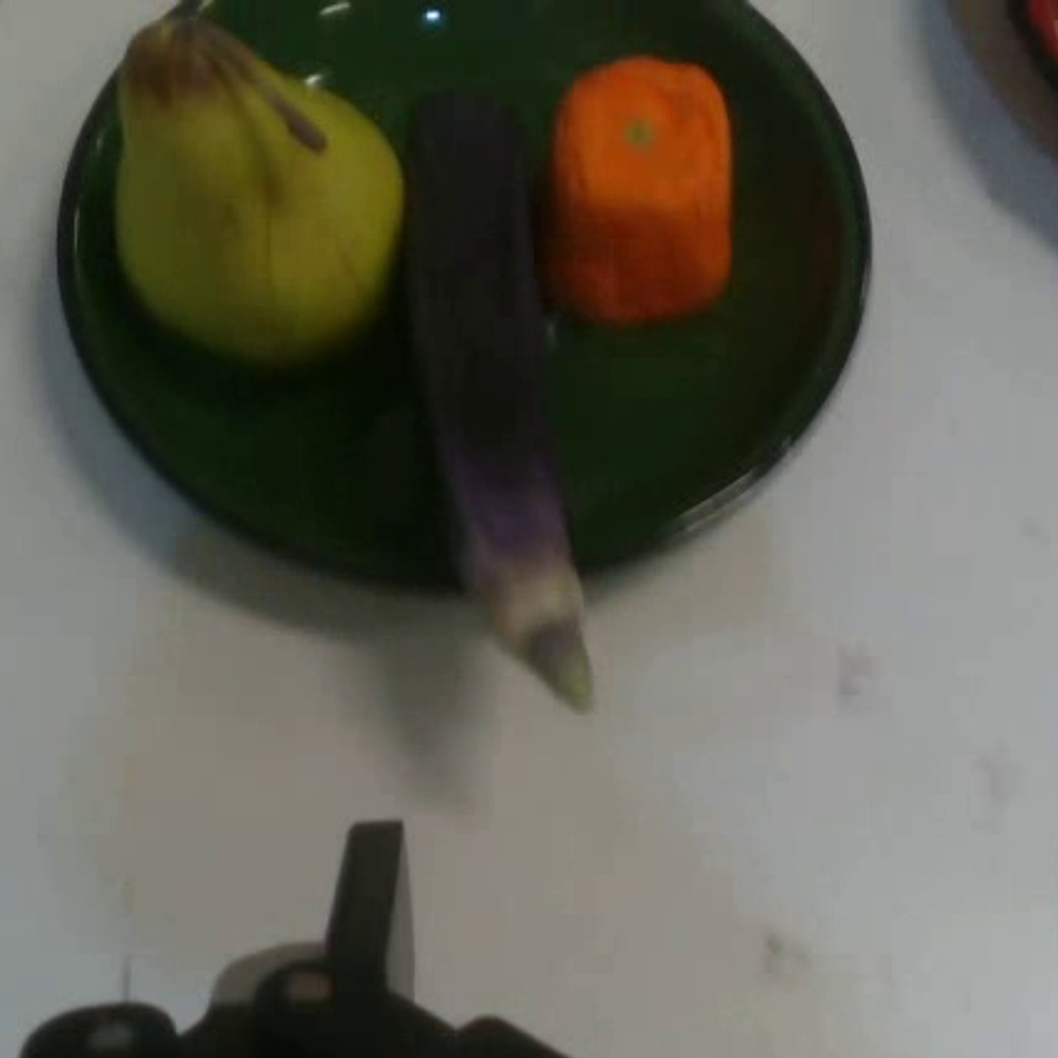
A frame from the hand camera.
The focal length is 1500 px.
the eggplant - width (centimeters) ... 2.9
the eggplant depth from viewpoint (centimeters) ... 38.8
